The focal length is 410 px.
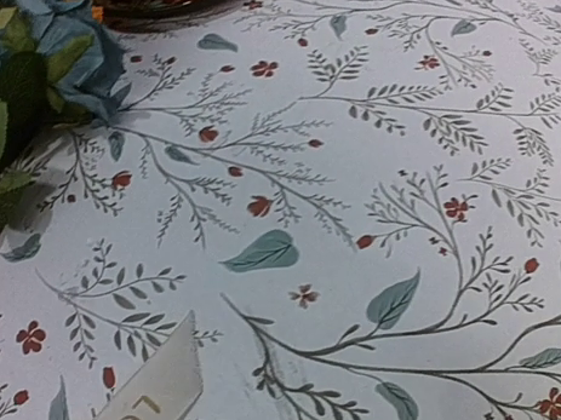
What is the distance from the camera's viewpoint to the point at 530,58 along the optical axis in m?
0.254

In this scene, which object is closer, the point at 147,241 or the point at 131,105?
the point at 147,241

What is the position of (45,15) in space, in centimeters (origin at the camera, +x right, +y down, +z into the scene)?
(-11.6, -9.7, 16.6)

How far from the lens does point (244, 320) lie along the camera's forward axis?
168mm

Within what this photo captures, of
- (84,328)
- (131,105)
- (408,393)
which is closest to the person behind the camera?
(408,393)

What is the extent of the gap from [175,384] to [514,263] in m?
0.164

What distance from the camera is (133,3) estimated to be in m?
0.289

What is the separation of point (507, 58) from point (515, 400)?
0.755 ft

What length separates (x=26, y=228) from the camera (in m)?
0.198

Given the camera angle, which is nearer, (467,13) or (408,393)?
(408,393)

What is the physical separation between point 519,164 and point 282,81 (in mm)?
146

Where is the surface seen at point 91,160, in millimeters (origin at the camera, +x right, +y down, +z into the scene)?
(-108, -29, 218)

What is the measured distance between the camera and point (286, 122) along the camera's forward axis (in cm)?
22.3

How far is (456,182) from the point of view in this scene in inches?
7.84

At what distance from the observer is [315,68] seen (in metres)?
0.247

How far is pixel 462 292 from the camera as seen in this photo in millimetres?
169

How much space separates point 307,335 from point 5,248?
0.168m

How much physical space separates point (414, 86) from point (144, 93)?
0.166 m

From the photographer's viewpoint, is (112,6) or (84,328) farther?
(112,6)

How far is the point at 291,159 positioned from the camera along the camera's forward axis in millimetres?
210

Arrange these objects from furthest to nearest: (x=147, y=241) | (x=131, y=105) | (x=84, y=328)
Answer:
(x=131, y=105) → (x=147, y=241) → (x=84, y=328)

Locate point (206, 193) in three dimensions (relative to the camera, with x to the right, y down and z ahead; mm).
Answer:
(-37, -9, 202)

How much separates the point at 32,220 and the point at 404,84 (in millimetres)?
230
